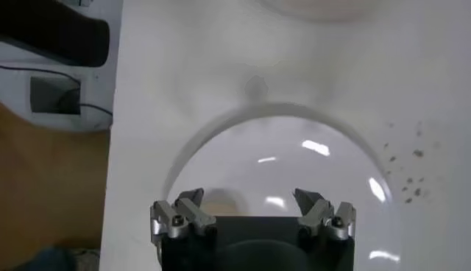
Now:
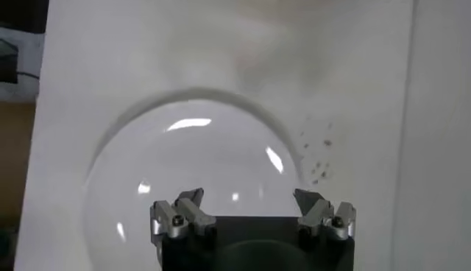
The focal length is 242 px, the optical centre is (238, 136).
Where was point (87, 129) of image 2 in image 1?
[158, 155]
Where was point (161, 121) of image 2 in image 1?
[232, 142]
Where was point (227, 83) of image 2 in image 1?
[297, 95]
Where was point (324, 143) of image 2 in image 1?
[415, 154]
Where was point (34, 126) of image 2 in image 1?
[108, 155]
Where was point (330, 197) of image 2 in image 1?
[428, 218]
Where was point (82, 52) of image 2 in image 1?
[149, 77]
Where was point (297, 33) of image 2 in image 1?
[370, 33]
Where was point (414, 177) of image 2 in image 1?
out of view
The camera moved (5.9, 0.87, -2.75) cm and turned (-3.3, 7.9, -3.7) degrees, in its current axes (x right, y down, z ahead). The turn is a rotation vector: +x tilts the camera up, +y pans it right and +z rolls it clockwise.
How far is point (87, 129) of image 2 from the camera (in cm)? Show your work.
Same point in image 1: (158, 155)
Lens distortion: small
Corrected for the turn = (158, 155) rotated by (3.3, -7.9, 3.7) degrees = (119, 135)
Parallax in x = 119 - 87 = 32 px
Pixels from centre = 119 - 238 = -119 px
Depth = (focal length * move right - pixels from centre * move ahead) / parallax = (242 * 5.9 - (-119) * (-2.75)) / 32 = (1427.8 - 327.25) / 32 = 1100.55 / 32 = 34.4 cm
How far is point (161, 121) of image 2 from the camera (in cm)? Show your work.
Same point in image 1: (232, 142)
Lens distortion: small
Corrected for the turn = (232, 142) rotated by (3.3, -7.9, 3.7) degrees = (198, 127)
Parallax in x = 198 - 161 = 37 px
Pixels from centre = 198 - 238 = -40 px
Depth = (focal length * move right - pixels from centre * move ahead) / parallax = (242 * 5.9 - (-40) * (-2.75)) / 37 = (1427.8 - 110) / 37 = 1317.8 / 37 = 35.6 cm
